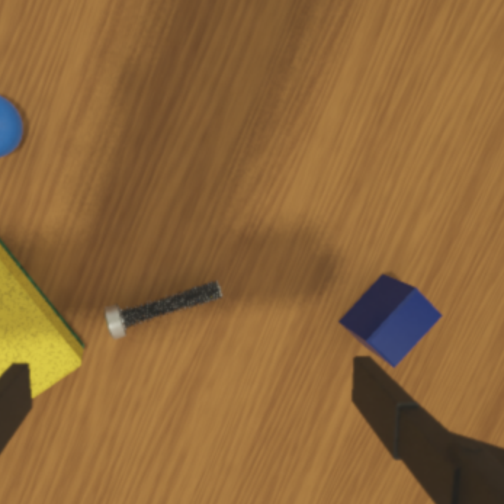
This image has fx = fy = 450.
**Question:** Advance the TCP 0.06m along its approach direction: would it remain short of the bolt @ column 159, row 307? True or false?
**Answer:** True.

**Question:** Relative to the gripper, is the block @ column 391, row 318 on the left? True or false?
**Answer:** False.

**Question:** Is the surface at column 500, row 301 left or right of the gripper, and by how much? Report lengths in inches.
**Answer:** 8.3in to the right.

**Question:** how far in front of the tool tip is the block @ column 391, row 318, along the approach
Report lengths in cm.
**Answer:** Approximately 9.7cm.

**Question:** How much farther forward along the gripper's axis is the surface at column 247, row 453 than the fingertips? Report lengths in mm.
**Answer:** Approximately 123mm.

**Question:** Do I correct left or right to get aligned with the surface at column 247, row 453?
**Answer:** Right.

